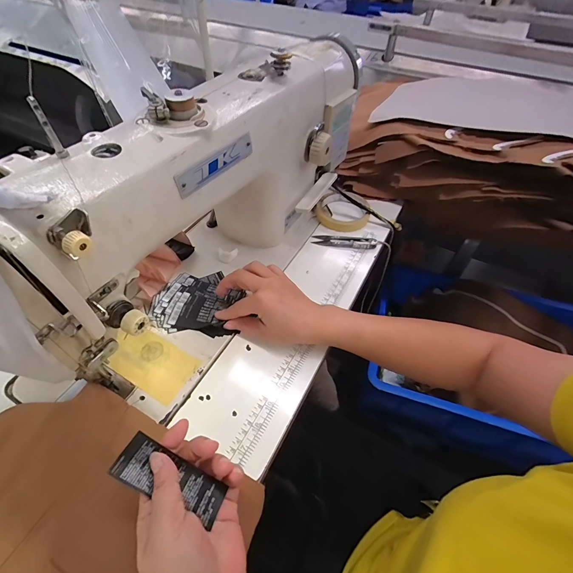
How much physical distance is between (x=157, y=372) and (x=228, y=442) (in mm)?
117

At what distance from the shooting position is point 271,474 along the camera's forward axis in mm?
474

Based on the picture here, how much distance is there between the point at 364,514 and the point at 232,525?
11.05 inches

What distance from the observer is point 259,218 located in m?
0.44

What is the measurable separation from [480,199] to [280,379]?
0.41 metres

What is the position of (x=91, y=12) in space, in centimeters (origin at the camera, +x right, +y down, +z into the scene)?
(-29.0, -40.9, 45.5)

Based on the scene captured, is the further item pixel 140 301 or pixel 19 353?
pixel 140 301

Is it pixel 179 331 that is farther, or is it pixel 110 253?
pixel 179 331

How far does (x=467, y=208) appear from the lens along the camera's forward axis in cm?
50.0

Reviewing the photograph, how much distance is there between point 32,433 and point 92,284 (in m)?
0.20

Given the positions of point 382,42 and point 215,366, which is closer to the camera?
point 215,366

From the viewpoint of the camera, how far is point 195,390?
1.122ft

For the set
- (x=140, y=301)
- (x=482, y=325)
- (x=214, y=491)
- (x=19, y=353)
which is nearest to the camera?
(x=19, y=353)

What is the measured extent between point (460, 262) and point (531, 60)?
0.63 m

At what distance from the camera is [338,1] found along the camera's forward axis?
1.99 m

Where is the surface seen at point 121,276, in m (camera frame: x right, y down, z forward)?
(-0.135, -0.009, 0.250)

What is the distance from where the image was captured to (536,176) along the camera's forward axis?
17.04 inches

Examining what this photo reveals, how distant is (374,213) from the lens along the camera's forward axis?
1.690ft

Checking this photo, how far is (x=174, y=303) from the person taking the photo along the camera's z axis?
40.8 centimetres

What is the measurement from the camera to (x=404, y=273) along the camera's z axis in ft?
2.57

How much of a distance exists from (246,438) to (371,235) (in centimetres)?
35.6

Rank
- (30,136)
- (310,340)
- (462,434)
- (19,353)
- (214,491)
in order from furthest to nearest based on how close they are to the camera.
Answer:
(30,136) > (462,434) > (310,340) > (214,491) > (19,353)

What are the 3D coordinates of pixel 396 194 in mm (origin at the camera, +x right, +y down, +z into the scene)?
(198, -165, 547)
